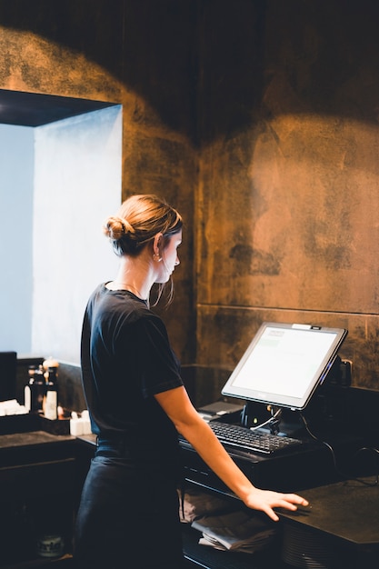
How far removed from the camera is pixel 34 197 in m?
4.07

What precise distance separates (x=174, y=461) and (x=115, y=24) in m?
2.09

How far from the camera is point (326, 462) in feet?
8.21

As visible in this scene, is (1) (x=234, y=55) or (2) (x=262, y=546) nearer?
(2) (x=262, y=546)

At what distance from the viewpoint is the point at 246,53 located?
339cm

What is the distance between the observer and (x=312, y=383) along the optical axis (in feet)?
8.46

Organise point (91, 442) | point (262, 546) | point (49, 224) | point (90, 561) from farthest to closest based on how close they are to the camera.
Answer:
1. point (49, 224)
2. point (91, 442)
3. point (262, 546)
4. point (90, 561)

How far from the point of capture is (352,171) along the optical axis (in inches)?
114

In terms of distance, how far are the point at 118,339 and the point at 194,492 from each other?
1.26 metres

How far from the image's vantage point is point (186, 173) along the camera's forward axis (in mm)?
3607

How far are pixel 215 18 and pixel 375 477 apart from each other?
2177 mm

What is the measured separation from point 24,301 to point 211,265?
1.11 metres

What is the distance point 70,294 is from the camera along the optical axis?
148 inches

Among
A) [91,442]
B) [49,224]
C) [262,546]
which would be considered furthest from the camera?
[49,224]

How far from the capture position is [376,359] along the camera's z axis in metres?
2.80

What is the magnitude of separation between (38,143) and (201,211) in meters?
1.03

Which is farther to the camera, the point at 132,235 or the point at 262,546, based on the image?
the point at 262,546

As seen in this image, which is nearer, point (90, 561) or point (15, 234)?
point (90, 561)

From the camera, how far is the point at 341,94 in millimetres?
2943

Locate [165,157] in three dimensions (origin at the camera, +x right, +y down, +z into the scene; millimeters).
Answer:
(-110, -590, 3529)

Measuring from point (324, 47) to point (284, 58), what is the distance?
237 millimetres

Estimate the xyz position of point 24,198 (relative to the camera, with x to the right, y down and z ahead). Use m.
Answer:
(-0.89, -0.46, 4.09)

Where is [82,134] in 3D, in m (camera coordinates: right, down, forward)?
(-0.52, -0.73, 3.67)
